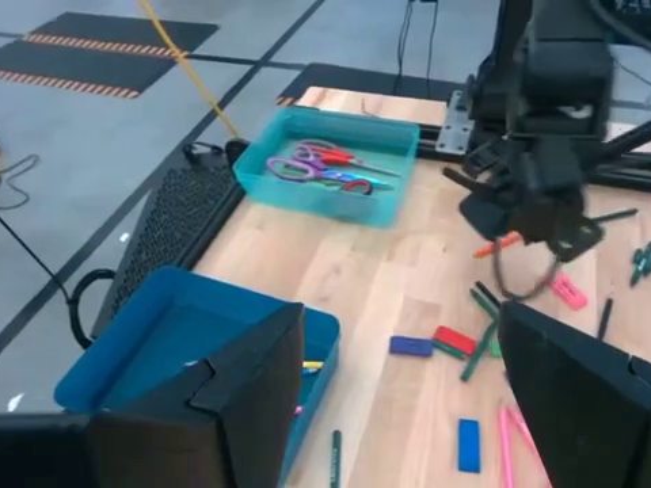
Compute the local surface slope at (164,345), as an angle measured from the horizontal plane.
1°
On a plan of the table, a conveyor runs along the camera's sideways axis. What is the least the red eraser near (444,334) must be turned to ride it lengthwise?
34°
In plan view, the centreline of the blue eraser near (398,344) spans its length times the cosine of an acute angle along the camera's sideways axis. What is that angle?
8°
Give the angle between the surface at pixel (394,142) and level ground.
72°
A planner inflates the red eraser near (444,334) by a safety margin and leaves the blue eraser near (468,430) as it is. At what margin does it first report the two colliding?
3.1 in
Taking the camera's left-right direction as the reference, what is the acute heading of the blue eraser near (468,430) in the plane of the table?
80°
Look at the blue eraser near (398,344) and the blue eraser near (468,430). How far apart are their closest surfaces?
3.2 in
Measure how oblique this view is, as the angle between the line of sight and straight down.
42°
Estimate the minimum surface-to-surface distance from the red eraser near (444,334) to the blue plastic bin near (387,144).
7.1 in
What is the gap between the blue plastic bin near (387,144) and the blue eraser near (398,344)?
7.2 in
